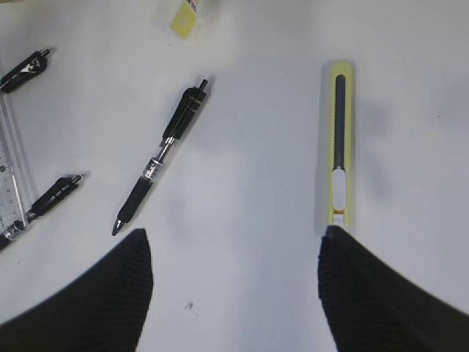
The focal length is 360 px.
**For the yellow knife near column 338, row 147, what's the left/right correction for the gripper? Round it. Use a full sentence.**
The lateral move that lines the hand up with the yellow knife near column 338, row 147 is 8 centimeters right.

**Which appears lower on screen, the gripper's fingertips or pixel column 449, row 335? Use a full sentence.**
In the frame, pixel column 449, row 335 appears lower than the gripper's fingertips.

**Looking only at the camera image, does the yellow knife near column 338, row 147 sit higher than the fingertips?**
Yes.

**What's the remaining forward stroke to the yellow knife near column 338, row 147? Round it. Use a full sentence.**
To be level with the yellow knife near column 338, row 147, the gripper must still advance 13 centimeters.

